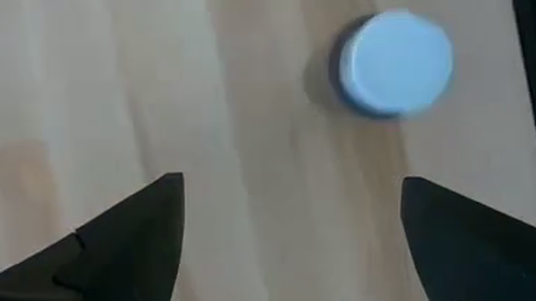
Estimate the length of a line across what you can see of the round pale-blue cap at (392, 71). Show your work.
Actual span ≈ 2.8 cm
Endpoints: (392, 10), (392, 116)
Span in pixels = 116 - 10 = 106 px
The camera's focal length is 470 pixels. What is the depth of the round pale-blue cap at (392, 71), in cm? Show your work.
Depth = focal length × actual span / span in pixels = 470 × 2.8 / 106 = 12.4 cm
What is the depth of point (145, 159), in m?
0.22
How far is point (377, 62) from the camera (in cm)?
12.3
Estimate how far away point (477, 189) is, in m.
0.22
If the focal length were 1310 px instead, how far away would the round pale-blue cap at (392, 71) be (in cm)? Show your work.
Depth = focal length × actual span / span in pixels = 1310 × 2.8 / 106 = 34.6 cm
